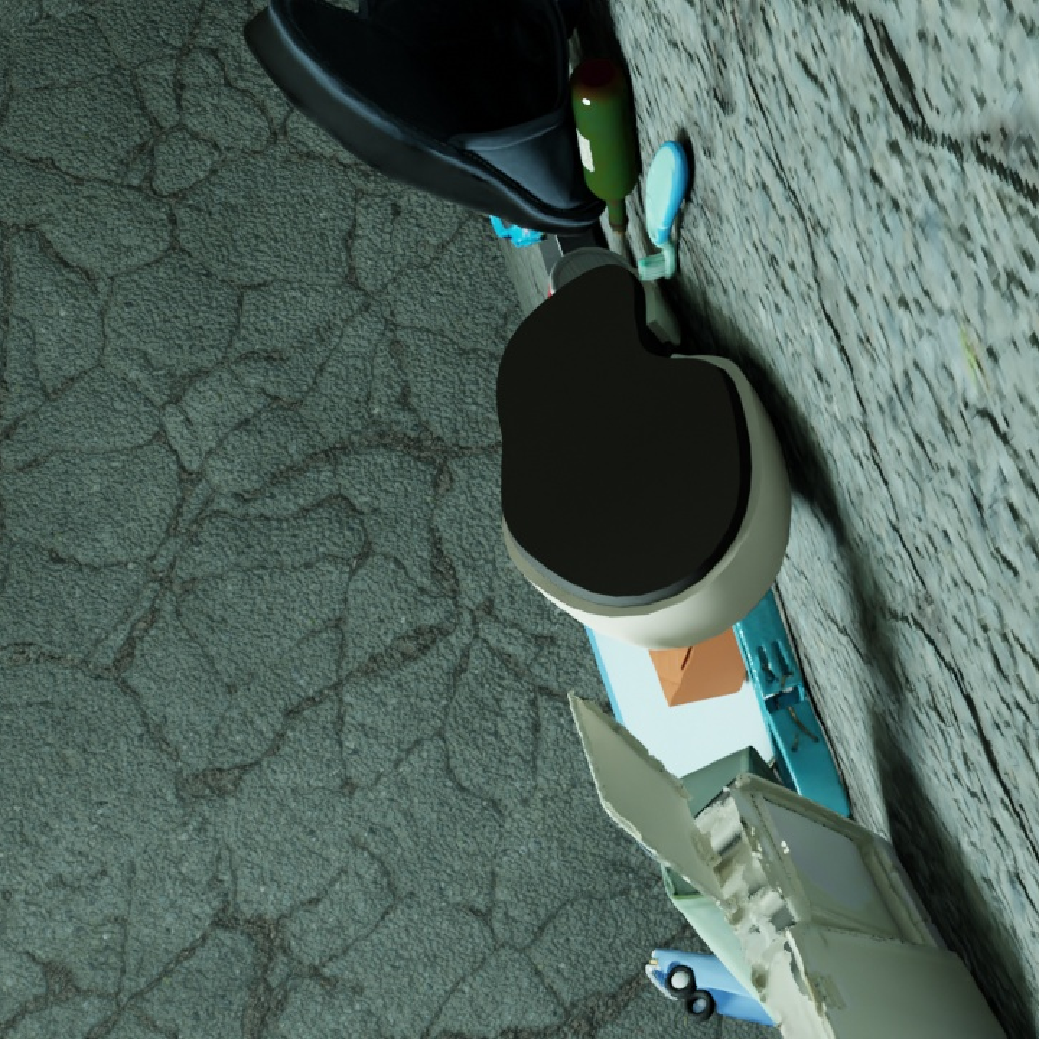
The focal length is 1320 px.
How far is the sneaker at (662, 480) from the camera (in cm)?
57.4
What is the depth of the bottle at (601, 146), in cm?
59.9
